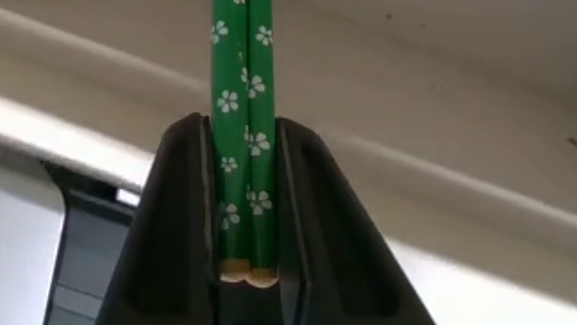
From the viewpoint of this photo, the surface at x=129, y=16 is 24.9 cm away.
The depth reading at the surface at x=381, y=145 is 23.7 cm.
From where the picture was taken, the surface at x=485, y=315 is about 22.4 cm away.
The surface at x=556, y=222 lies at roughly 24.1 cm from the camera.
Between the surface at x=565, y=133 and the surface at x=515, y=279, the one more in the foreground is the surface at x=515, y=279.
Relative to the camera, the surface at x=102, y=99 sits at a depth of 21.6 cm.
